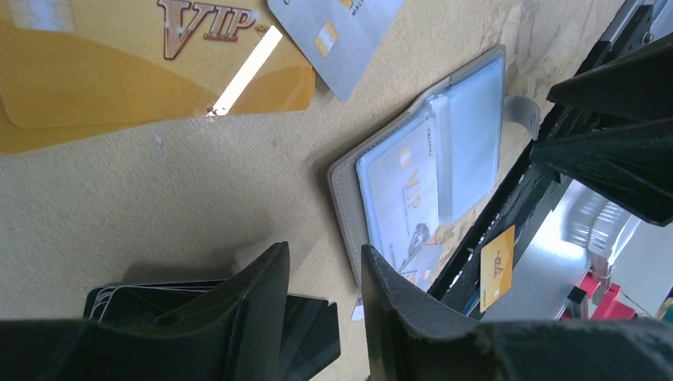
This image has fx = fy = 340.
Query: What depth would a depth sensor at the camera report for point (81, 128)? I need it in metres.
Result: 0.089
Query: For my depth test, please say which of point (217, 66) and point (362, 83) is the farther object.
Result: point (362, 83)
Query: Give me the depth of point (103, 306). I need it in metres.
Result: 0.114
